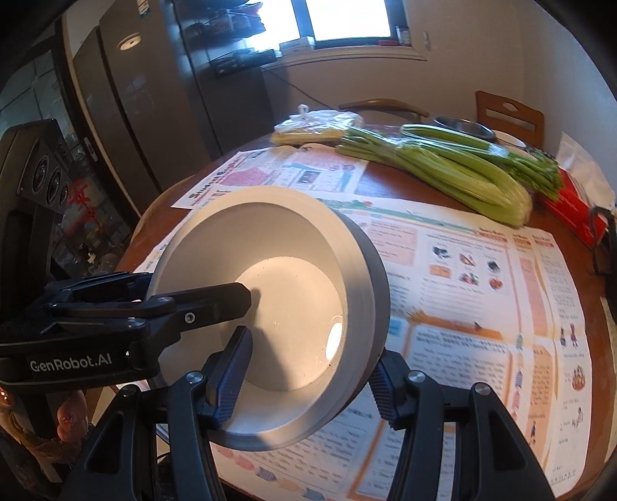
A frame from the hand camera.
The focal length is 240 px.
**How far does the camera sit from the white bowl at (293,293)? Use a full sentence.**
The white bowl at (293,293) is at a depth of 12.2 cm.

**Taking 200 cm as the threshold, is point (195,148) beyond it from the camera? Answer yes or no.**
no

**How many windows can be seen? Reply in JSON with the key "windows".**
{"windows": 1}

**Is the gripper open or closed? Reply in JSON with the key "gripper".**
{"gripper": "open"}

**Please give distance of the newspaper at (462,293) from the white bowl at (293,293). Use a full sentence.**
A straight line from the newspaper at (462,293) to the white bowl at (293,293) would be 18.6 cm long.

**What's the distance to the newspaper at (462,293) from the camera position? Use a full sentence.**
The camera sees the newspaper at (462,293) at a depth of 20.3 cm.

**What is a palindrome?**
A palindrome is a word or phrase that reads the same forwards and backwards.

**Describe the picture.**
A black gripper holds a pale bowl above a table covered with printed sheets, with green stalks, a plastic bag and other items farther back.

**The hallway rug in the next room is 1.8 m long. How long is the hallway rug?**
1.8 m

